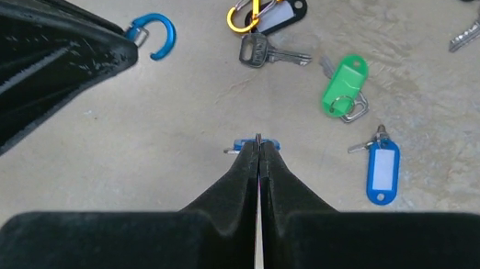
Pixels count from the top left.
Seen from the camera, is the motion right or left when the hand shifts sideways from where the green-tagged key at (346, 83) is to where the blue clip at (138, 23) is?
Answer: Left
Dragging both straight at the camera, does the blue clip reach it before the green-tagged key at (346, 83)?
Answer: Yes
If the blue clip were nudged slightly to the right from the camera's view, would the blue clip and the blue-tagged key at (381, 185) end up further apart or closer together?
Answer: Closer together
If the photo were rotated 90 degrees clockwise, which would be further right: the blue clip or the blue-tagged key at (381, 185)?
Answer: The blue clip
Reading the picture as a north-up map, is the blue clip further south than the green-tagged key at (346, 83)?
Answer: No
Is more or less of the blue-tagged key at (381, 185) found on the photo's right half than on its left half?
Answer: More
